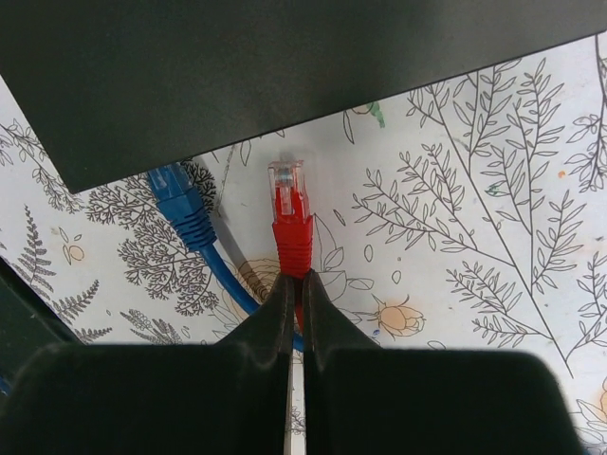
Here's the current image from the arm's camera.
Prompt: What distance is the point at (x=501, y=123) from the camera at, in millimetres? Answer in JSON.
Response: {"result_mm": 120}

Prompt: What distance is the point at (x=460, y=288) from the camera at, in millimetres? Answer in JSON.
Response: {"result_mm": 148}

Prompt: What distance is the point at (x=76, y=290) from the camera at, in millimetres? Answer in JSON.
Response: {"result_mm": 177}

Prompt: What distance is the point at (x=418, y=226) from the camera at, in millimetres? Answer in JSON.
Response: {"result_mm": 139}

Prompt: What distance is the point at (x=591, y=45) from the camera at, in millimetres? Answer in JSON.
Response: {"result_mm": 108}

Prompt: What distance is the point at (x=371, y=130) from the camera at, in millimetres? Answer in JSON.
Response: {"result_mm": 127}

